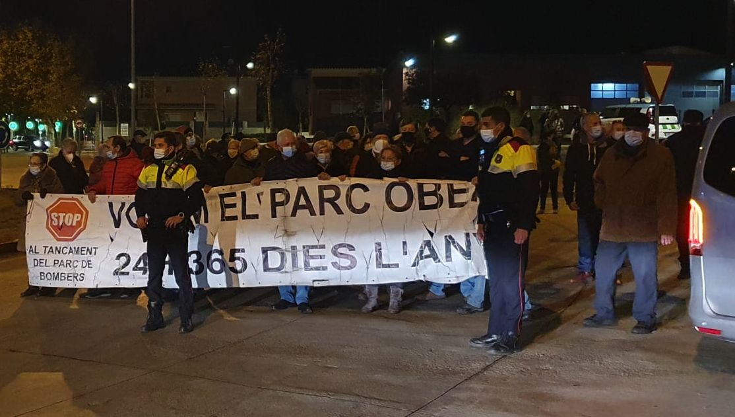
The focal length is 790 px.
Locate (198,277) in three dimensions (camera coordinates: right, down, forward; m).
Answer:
(-1.76, 0.72, 8.22)

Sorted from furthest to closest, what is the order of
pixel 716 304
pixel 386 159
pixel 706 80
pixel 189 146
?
pixel 706 80 → pixel 189 146 → pixel 386 159 → pixel 716 304

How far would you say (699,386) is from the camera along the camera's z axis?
5.48 meters

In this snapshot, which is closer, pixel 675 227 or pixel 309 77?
pixel 675 227

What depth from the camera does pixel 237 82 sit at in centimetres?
4631

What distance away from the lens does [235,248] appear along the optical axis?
8.20m

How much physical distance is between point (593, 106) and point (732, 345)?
161 ft

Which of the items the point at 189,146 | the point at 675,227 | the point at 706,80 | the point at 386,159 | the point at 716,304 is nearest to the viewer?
the point at 716,304

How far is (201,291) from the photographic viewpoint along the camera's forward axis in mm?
8984

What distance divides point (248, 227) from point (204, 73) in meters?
51.0

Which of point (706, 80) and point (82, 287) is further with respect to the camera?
point (706, 80)

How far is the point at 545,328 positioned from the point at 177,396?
339 centimetres

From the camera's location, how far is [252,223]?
8.20 metres

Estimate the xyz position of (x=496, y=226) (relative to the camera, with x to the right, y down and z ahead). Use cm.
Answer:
(102, 14, 624)

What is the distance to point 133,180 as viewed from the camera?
8.76 m

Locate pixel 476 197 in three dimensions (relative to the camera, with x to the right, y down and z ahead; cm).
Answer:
(108, -11, 788)

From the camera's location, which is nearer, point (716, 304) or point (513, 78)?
point (716, 304)

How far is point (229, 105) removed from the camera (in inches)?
2985

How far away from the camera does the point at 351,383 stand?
573 centimetres

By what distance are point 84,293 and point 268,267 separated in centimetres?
247

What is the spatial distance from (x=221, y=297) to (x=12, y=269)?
12.3 ft

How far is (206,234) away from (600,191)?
3.97 m

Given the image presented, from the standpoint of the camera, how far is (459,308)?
25.9ft
